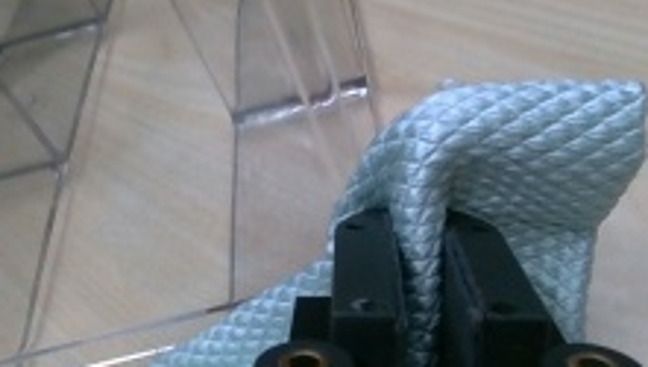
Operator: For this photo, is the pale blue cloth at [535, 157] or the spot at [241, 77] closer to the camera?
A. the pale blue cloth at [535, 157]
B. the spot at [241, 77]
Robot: A.
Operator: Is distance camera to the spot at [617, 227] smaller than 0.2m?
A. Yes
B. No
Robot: A.
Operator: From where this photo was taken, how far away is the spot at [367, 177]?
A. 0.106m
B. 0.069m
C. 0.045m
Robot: A.
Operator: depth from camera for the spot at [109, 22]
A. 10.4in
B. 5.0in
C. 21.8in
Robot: A.
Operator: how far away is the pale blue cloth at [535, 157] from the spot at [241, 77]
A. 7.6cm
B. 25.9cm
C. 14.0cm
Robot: C.
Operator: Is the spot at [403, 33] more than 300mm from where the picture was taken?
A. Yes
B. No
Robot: B.
